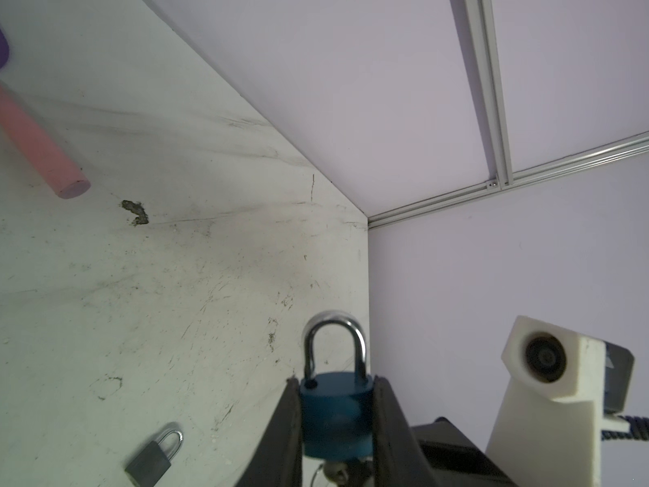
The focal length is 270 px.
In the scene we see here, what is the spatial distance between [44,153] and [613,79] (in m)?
0.788

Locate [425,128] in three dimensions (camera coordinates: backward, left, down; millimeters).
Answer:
(-574, -218, -231)

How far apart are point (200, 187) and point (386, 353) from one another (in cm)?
61.0

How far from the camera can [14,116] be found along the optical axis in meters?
0.245

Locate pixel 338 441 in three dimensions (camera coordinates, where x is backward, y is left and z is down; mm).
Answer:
(-72, -4, 48)

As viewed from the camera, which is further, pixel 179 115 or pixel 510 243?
pixel 510 243

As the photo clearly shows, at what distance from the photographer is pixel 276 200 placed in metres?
0.526

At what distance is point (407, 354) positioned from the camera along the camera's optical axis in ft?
2.352

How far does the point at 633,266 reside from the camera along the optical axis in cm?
50.5

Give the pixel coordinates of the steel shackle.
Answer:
(334,337)

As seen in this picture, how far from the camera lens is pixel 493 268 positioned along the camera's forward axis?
0.655 meters

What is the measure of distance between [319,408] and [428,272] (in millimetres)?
732

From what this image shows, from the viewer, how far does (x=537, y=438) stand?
127mm

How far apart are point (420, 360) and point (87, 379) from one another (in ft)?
2.135

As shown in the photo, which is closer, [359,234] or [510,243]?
[510,243]

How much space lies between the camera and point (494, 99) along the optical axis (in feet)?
1.556

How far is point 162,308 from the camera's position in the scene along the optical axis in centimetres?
32.9

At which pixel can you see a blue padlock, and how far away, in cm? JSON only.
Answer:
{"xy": [338, 417], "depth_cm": 7.6}

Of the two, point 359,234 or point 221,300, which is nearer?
point 221,300
